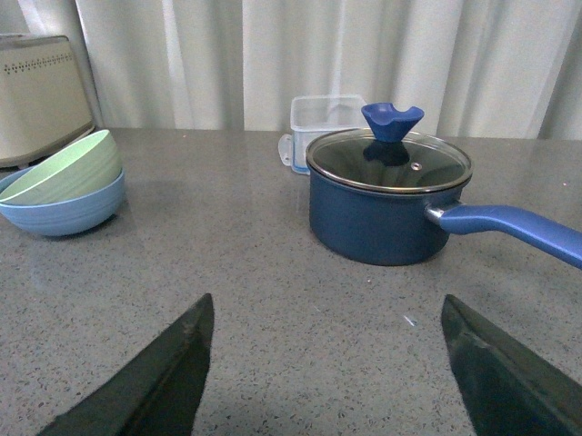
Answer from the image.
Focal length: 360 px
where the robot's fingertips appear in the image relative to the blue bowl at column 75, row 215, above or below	below
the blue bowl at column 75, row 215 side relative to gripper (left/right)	left
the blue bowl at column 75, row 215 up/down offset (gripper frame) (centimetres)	down by 11
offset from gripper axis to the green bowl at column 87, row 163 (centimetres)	left by 22, then down by 6
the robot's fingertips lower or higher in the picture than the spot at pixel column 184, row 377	higher
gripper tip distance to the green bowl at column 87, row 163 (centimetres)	35
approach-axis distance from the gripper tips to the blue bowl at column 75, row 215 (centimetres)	25
